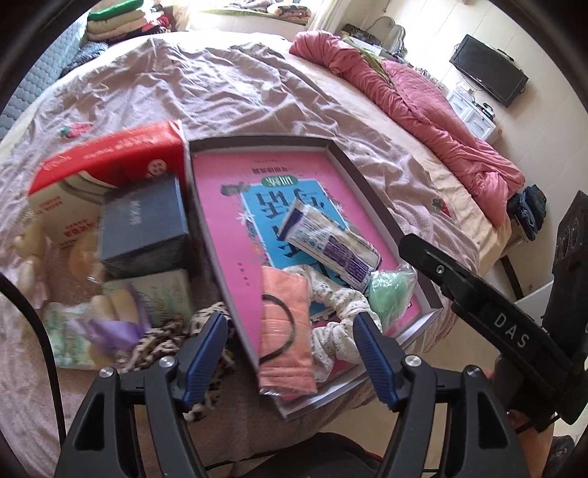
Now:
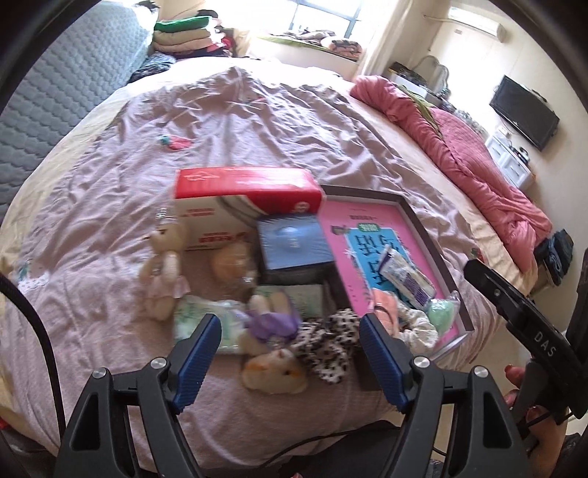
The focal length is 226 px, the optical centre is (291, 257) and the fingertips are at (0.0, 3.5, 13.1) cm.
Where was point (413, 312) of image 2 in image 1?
[342, 294]
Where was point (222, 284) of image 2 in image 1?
[82, 284]
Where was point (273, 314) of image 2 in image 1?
[103, 321]
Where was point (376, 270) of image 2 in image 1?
[282, 237]
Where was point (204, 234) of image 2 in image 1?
[66, 226]
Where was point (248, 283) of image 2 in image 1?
[93, 281]
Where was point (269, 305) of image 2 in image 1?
[109, 308]
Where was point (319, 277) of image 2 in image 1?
[181, 259]
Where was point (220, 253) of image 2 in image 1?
[73, 248]
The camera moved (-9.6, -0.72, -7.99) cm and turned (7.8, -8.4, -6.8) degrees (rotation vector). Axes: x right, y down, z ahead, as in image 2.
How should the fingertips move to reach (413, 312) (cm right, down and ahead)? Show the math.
In image 1: (342, 294)
Lens distortion: too large to triangulate
Depth ~ 26.5 cm
Right of the camera ~ 16.3 cm
Down from the camera ~ 7.5 cm
Offset = (right, down, depth) - fingertips = (16.3, 7.5, 26.5) - (0.0, 3.5, 13.1) = (16.3, 4.0, 13.4) cm
Between the fingers? no
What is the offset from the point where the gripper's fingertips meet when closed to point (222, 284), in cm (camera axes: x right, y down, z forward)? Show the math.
In image 1: (82, 284)
Lens distortion: too large to triangulate
Depth ~ 23.9 cm
Right of the camera ~ -7.6 cm
Down from the camera ~ 3.0 cm
Offset = (right, down, depth) - fingertips = (-7.6, 3.0, 23.9) - (0.0, 3.5, 13.1) = (-7.6, -0.5, 10.8) cm
Between the fingers? no
